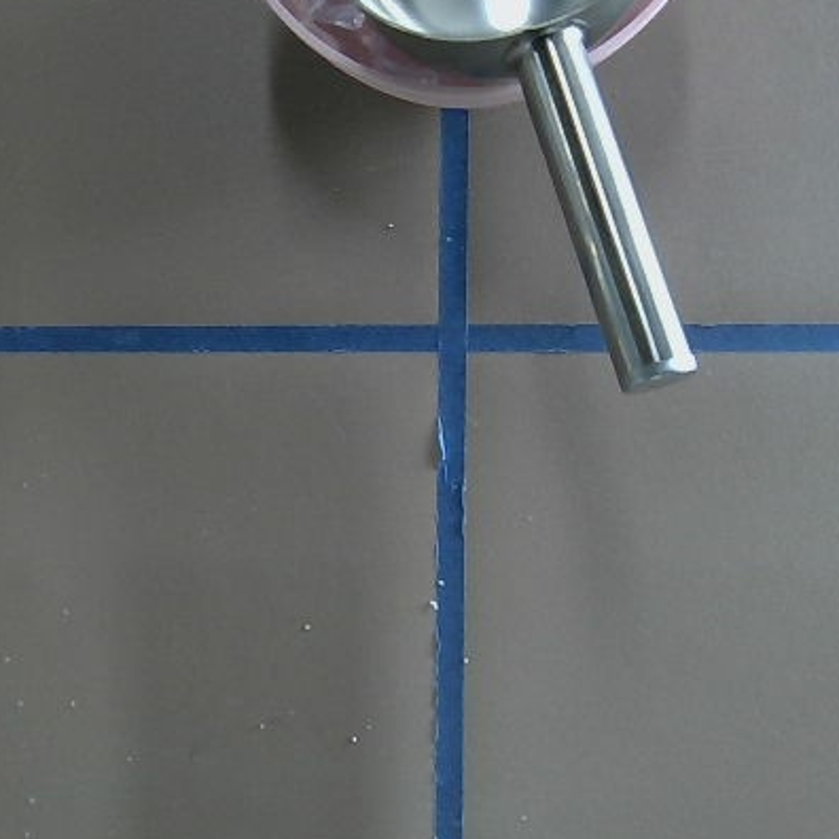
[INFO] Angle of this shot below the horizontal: 87°
